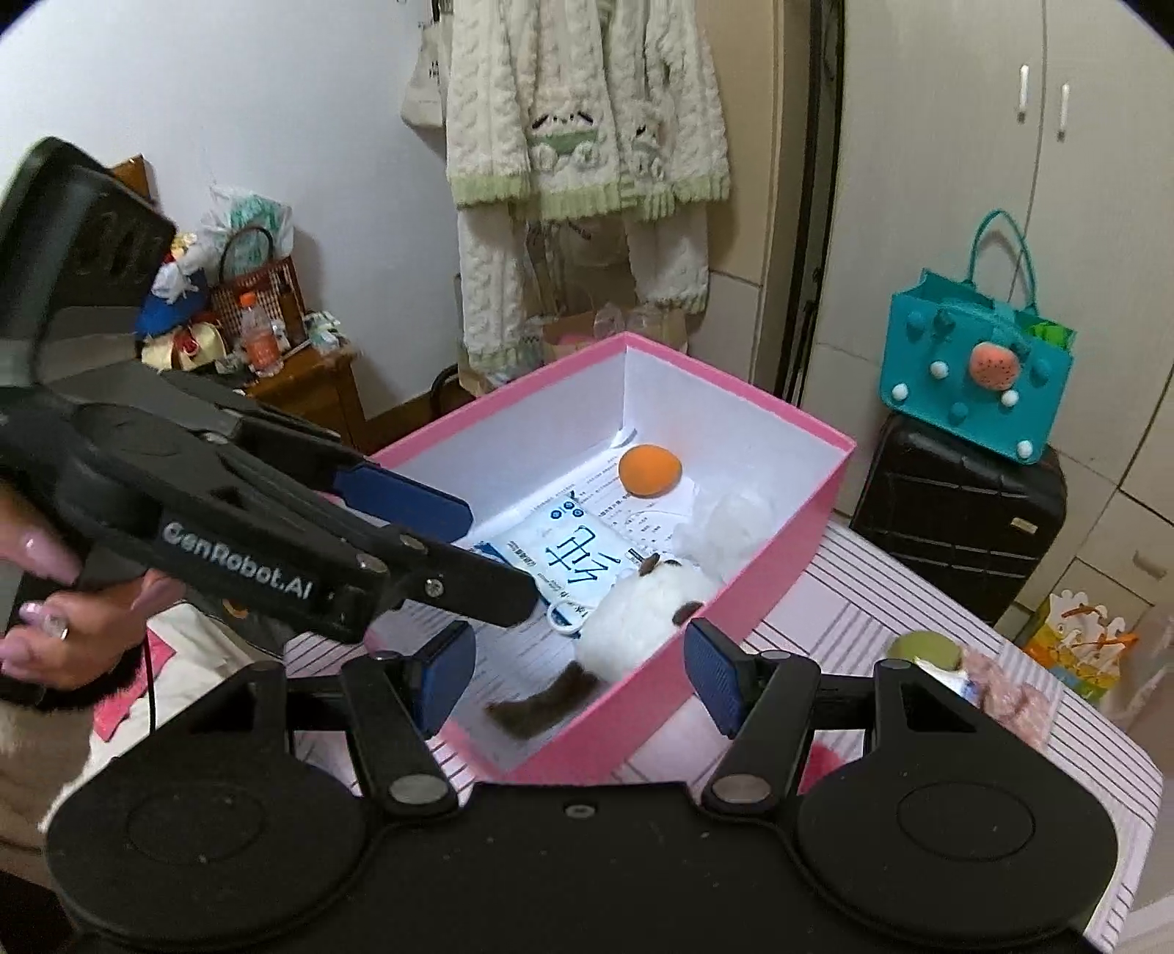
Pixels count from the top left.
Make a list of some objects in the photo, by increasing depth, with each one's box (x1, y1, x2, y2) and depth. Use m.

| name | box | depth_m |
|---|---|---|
| blue and white packet | [916, 658, 981, 706] | 0.245 |
| white plush toy | [486, 554, 720, 738] | 0.273 |
| green round object | [888, 630, 962, 671] | 0.275 |
| clear plastic bag | [671, 486, 776, 582] | 0.336 |
| blue and white packet | [474, 495, 644, 626] | 0.362 |
| pink box | [374, 334, 854, 784] | 0.385 |
| orange ball | [619, 445, 682, 498] | 0.412 |
| teal felt bag | [880, 209, 1076, 464] | 0.572 |
| white knit cardigan | [446, 0, 729, 379] | 0.685 |
| black suitcase | [850, 414, 1067, 624] | 0.686 |
| clear plastic bag | [198, 184, 294, 276] | 0.847 |
| plastic bottle | [240, 291, 283, 377] | 0.884 |
| brown wicker basket | [211, 225, 307, 350] | 0.911 |
| clear plastic bag | [627, 303, 665, 341] | 1.085 |
| clear plastic bag | [593, 302, 625, 341] | 1.134 |

